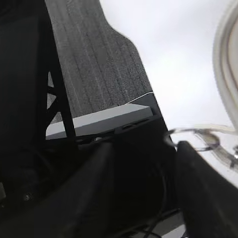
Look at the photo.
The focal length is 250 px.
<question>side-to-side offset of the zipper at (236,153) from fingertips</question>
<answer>0.093 meters right</answer>
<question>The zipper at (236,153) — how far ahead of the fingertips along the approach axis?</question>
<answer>roughly 0.104 meters</answer>
